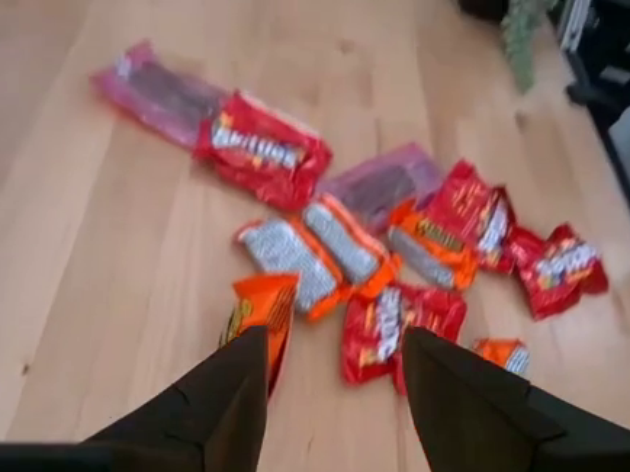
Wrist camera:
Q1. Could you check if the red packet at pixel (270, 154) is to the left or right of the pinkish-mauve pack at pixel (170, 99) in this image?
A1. Right

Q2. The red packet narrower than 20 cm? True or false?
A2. True

